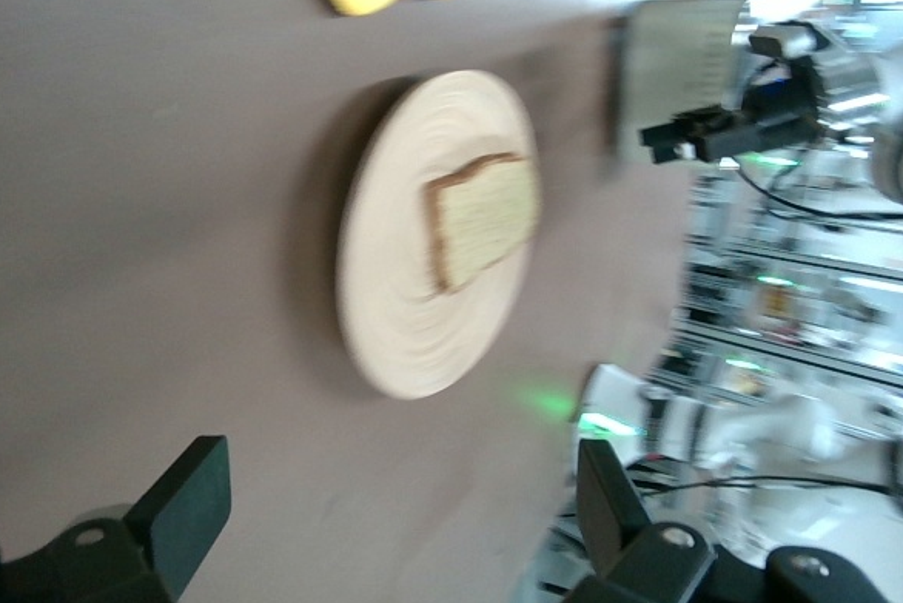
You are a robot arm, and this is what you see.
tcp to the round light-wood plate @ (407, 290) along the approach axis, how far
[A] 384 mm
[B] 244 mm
A
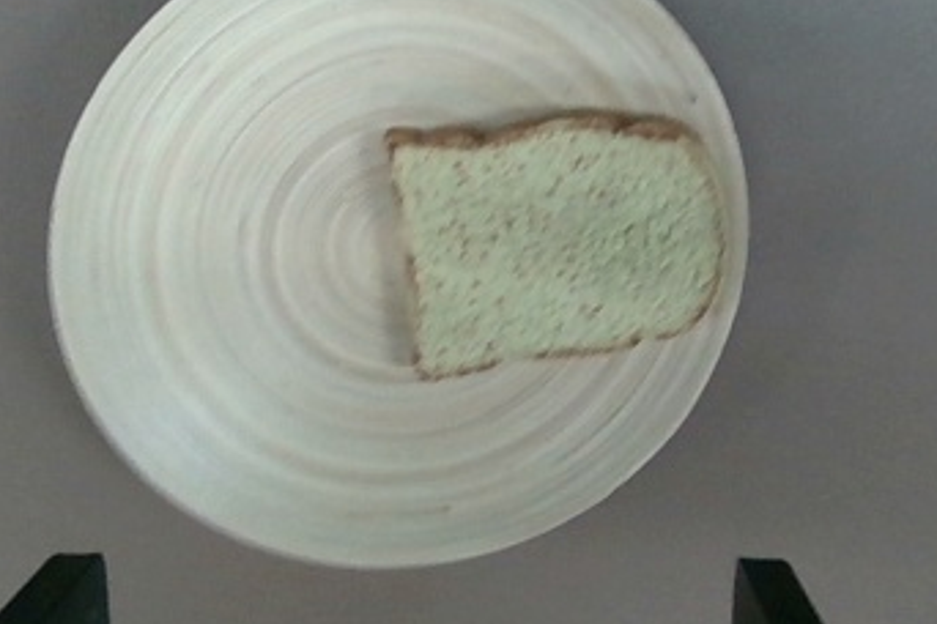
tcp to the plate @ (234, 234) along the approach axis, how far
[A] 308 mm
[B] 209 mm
A
